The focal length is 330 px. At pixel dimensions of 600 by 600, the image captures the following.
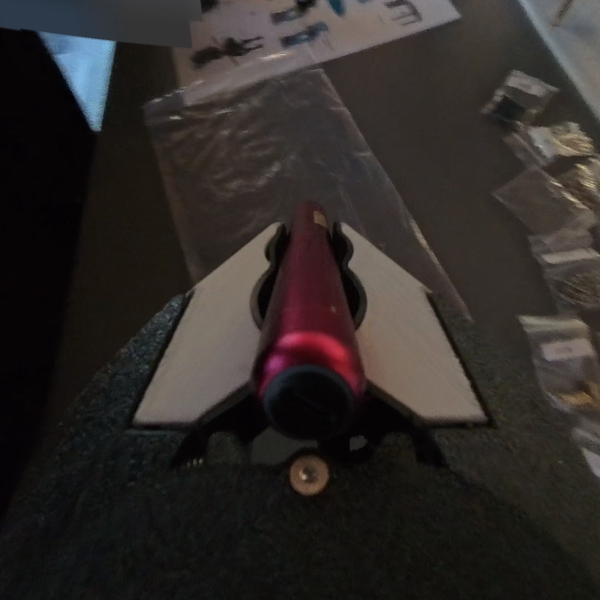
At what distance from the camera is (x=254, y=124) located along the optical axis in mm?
292

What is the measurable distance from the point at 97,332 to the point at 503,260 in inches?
11.95

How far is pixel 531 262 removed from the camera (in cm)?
22.9

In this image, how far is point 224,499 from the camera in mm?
53

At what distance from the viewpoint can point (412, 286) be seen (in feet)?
0.32

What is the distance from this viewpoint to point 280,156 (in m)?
0.28

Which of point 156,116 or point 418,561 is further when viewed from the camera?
point 156,116

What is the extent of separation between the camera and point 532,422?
0.211ft

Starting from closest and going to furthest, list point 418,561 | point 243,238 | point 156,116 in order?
point 418,561 → point 243,238 → point 156,116

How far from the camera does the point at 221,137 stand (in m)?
0.29

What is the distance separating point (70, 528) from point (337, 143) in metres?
0.29

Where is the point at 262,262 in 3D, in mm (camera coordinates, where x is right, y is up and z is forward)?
(-12, 13, 107)

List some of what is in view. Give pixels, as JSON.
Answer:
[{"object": "clear plastic bag", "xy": [272, 155]}]

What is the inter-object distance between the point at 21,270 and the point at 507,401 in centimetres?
29.6

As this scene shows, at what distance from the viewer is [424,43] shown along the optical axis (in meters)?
0.29

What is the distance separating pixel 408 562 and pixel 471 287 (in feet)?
0.71

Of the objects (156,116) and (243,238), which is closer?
(243,238)

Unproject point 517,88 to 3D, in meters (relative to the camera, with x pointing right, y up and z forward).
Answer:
(0.187, 0.184, 0.260)
